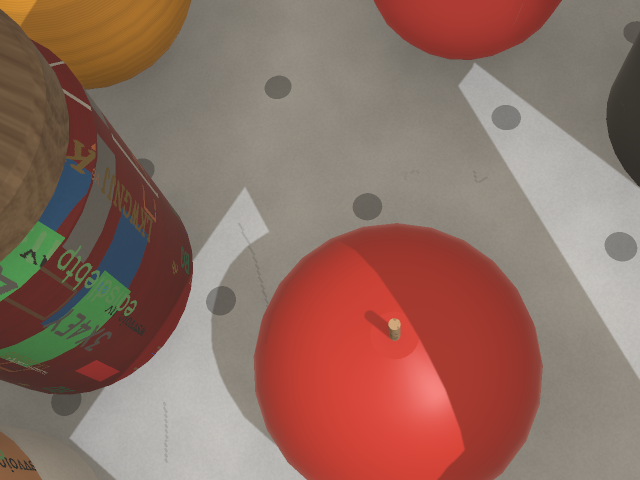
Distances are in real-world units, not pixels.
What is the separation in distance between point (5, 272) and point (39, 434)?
0.092 metres

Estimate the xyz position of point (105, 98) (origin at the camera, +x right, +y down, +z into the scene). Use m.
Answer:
(-0.081, -0.053, 0.271)

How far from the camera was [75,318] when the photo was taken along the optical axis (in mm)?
176

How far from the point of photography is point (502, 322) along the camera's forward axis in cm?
16.5

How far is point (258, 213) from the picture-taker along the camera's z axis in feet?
0.814

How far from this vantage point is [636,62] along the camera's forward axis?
216 mm

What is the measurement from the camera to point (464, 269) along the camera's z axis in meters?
0.169

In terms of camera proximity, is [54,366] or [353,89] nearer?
[54,366]

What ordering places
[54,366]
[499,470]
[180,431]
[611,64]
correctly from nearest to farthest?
1. [499,470]
2. [54,366]
3. [180,431]
4. [611,64]

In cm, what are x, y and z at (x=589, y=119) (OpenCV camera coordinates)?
(9.3, -4.2, 24.8)

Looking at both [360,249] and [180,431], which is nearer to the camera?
[360,249]

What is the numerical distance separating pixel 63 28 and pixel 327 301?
0.403 feet

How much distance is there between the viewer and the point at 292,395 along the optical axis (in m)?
0.165

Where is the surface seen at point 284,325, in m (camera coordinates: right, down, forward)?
(-0.008, 0.020, 0.172)

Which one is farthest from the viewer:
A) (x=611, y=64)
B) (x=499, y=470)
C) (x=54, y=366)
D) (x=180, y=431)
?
(x=611, y=64)

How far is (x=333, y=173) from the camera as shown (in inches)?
9.87

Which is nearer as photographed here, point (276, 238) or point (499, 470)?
point (499, 470)

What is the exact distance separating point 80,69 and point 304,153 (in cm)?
7.9

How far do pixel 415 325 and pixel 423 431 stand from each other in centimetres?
2.3

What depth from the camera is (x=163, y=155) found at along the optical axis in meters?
0.260

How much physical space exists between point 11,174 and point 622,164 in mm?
191

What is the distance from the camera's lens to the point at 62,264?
0.517 feet

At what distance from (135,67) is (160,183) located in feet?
0.134
